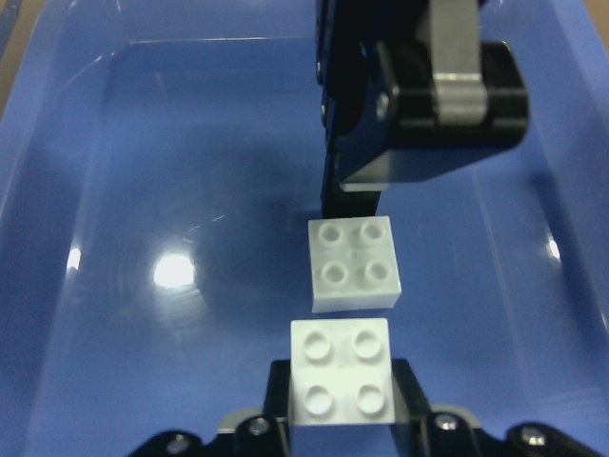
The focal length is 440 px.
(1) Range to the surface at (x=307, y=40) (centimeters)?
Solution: 24.5
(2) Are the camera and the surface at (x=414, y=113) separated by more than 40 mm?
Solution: yes
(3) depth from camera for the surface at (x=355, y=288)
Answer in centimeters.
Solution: 16.0
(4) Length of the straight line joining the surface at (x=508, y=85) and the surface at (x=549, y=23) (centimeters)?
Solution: 17.8
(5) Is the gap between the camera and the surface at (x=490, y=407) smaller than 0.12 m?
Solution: no
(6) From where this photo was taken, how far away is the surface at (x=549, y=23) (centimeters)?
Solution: 21.7
